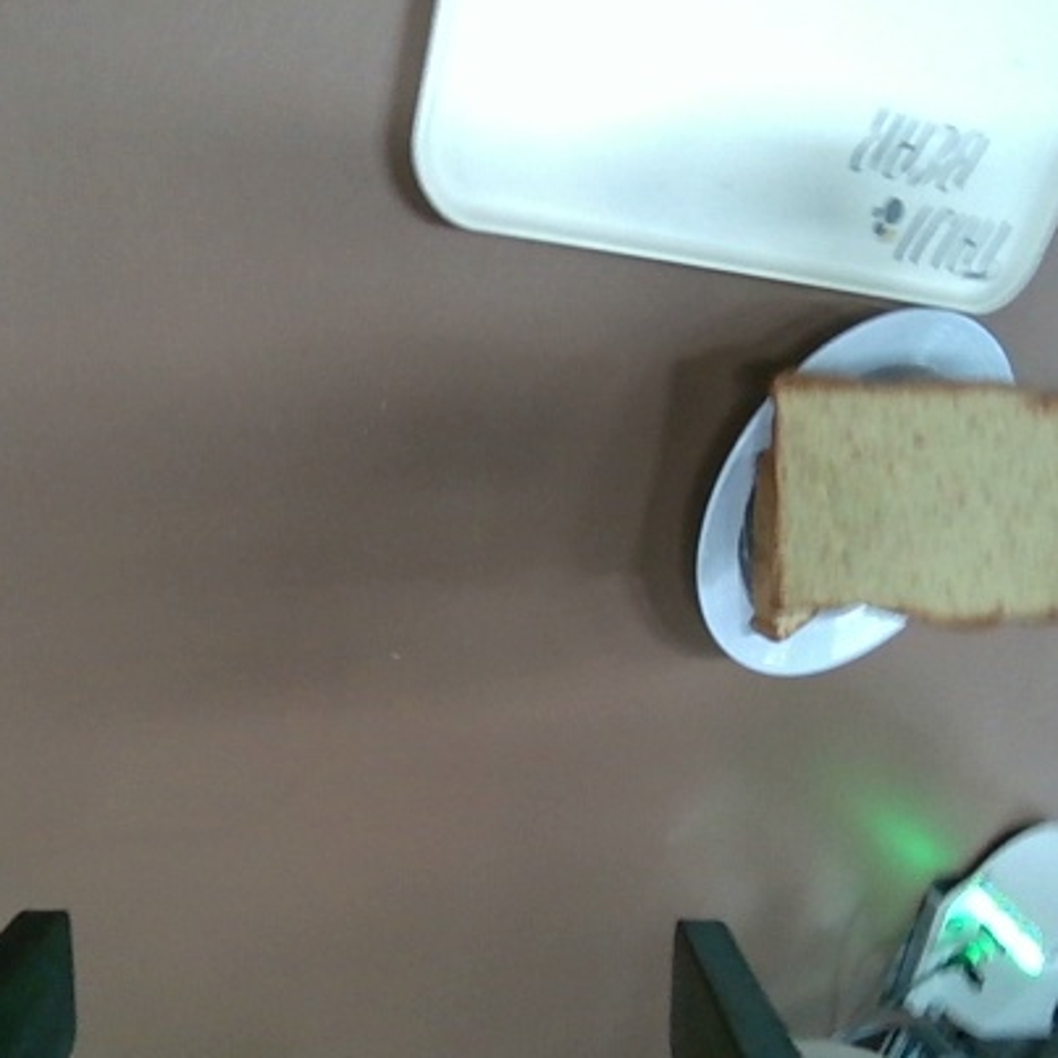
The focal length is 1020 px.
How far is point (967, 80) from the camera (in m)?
0.493
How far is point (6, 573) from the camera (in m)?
0.420
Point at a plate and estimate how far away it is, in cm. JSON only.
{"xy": [935, 339], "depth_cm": 52.7}
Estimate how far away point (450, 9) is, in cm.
38.0
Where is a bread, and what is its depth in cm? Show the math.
Location: (941, 502)
Opposite edges: (933, 621), (945, 382)
Apparent size = √((945 - 933)² + (621 - 382)²) = 239 px
Physical size ≈ 12.0 cm
Depth = focal length · physical size / apparent size = 1020 · 12.0 / 239 = 51.2 cm
